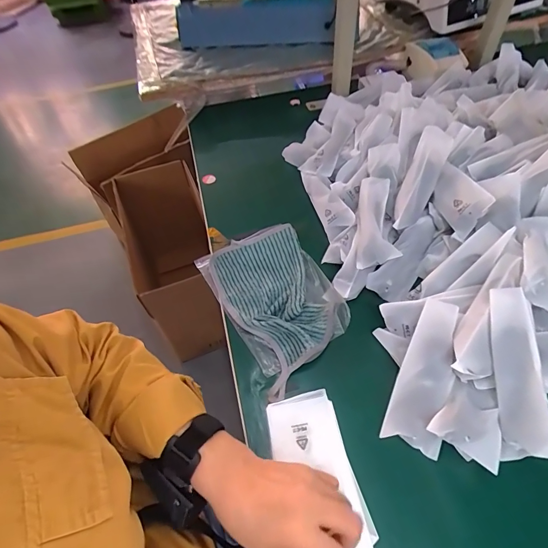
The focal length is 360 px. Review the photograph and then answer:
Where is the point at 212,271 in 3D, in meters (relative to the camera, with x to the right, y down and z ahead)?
(-0.089, -0.003, 0.516)

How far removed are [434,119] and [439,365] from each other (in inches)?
15.46

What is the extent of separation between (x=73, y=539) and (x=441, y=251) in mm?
483

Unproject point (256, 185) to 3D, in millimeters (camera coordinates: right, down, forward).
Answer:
(-37, -182, 741)

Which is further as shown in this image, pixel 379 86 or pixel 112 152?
pixel 112 152

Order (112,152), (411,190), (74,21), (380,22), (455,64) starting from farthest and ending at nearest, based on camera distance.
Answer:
(74,21) > (112,152) > (380,22) > (455,64) > (411,190)

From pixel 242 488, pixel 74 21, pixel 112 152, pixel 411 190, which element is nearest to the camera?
pixel 242 488

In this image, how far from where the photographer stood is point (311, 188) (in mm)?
595

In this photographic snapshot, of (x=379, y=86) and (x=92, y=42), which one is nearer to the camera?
(x=379, y=86)

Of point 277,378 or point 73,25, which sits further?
point 73,25

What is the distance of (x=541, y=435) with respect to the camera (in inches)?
12.63

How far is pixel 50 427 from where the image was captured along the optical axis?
237 mm

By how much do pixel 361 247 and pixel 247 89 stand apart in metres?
0.490

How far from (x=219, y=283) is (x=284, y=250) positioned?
0.339 ft

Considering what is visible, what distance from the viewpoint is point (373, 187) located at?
21.07 inches

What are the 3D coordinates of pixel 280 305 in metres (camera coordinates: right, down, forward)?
(0.008, 0.041, 0.475)

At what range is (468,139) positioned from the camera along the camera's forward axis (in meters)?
0.524

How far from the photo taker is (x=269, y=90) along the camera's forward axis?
2.634 ft

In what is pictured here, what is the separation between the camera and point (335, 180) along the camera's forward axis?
59.5cm

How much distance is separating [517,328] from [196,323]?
32.37 inches

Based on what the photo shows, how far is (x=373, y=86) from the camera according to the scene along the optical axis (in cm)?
72.0

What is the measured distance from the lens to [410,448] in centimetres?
37.1

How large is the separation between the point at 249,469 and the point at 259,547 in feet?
0.185
